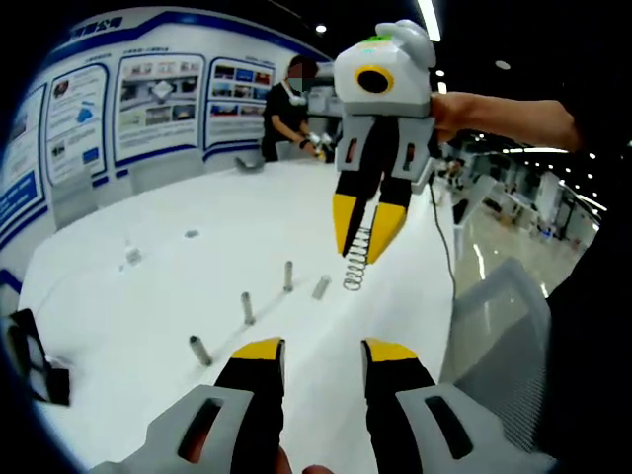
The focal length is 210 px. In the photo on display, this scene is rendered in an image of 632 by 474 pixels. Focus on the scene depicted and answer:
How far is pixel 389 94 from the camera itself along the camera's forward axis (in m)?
0.121

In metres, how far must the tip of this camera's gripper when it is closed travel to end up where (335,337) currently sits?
0.184

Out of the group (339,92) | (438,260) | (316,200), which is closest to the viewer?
(339,92)

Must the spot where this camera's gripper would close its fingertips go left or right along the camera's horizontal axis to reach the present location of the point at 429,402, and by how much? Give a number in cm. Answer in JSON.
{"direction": "right", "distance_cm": 3.4}

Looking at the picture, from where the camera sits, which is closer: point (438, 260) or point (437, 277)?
point (437, 277)

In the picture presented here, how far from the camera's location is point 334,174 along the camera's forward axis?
1211 millimetres

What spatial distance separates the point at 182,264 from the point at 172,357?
216 millimetres

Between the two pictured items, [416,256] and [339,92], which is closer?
[339,92]

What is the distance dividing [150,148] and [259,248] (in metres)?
1.901

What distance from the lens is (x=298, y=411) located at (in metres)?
0.179

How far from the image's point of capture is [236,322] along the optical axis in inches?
10.94

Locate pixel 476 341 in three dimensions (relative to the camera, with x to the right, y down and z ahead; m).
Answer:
(0.289, 0.183, 0.274)

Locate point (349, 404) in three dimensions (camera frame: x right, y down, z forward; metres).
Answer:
(0.035, 0.192, 0.192)

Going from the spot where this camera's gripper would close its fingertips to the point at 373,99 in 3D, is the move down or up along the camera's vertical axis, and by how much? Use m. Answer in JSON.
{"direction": "up", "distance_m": 0.169}

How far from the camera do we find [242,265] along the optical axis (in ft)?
1.291

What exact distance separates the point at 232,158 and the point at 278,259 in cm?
229.5

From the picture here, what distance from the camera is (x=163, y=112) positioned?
1.254 metres

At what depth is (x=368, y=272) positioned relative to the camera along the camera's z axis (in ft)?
1.398

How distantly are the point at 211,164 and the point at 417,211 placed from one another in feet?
7.086

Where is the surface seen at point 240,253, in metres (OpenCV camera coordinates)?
(-0.169, 0.024, 0.426)

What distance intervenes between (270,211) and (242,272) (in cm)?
29.1

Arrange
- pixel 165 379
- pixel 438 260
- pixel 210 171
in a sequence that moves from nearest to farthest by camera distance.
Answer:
pixel 165 379, pixel 438 260, pixel 210 171

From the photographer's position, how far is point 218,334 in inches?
9.96

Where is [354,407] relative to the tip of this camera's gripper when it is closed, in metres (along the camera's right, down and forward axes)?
(0.037, 0.136, 0.073)

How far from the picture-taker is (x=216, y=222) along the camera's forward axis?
0.528 meters

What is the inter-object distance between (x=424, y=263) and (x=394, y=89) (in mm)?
449

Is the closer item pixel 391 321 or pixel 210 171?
pixel 391 321
